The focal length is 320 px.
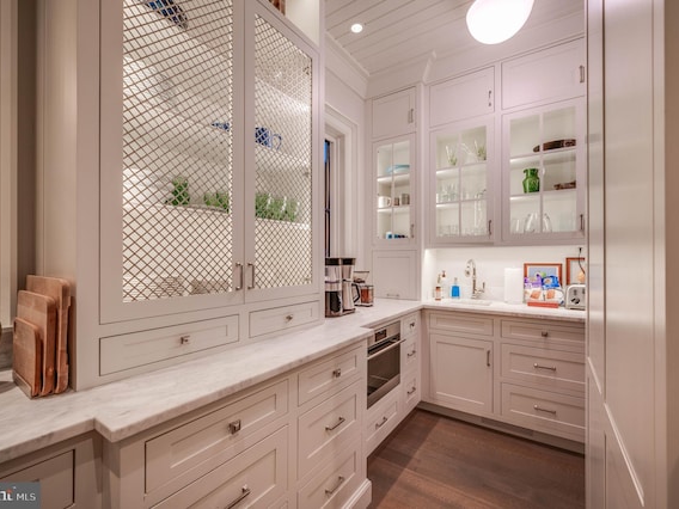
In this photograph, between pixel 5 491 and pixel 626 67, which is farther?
pixel 5 491

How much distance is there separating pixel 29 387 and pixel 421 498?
6.13 feet

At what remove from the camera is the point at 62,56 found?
1001 millimetres

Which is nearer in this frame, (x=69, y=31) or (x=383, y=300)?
(x=69, y=31)

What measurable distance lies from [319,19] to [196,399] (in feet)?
6.76

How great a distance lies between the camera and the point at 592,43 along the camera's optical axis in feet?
3.41

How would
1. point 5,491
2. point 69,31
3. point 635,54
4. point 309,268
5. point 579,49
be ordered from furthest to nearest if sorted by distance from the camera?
point 579,49 > point 309,268 > point 69,31 > point 5,491 > point 635,54

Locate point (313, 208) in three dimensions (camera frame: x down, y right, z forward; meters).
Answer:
(-0.27, -0.15, 1.85)

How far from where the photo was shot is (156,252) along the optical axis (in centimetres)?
113

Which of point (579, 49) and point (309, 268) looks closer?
point (309, 268)

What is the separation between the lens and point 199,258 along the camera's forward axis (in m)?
1.26

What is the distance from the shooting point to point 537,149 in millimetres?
2524

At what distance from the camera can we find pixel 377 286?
311cm

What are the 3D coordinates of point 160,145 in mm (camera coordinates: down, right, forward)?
(-396, -648, 1145)

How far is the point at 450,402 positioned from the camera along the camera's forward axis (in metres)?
2.58

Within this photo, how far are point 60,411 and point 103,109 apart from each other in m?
0.87

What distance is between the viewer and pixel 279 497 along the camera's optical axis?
3.85 ft

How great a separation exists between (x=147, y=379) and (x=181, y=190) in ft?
2.22

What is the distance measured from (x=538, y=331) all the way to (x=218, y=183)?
2.30 meters

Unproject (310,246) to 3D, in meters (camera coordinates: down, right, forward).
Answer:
(-0.04, -0.17, 1.82)

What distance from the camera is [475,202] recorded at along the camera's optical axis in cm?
277

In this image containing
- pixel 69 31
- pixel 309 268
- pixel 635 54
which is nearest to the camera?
pixel 635 54

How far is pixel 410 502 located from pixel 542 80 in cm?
307
